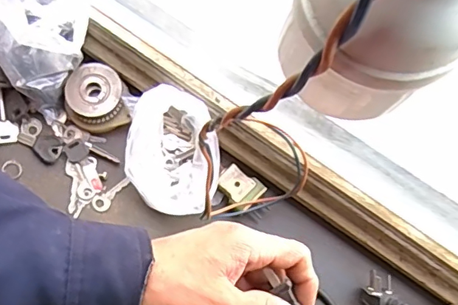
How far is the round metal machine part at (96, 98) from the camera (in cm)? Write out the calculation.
Opposite edges: (96, 62), (96, 133)
Physical size ≈ 7.3 cm
Size in pixels = 133 - 62 = 71 px
Focal length ≈ 490 px
Distance from the camera = focal length * physical size / size in pixels = 490 * 7.3 / 71 = 50.4 cm
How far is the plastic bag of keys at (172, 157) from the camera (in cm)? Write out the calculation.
Opposite edges: (171, 86), (172, 216)
Physical size ≈ 12.7 cm
Size in pixels = sqrt((172 - 171)^2 + (216 - 86)^2) = 130 px
Distance from the camera = focal length * physical size / size in pixels = 490 * 12.7 / 130 = 47.9 cm
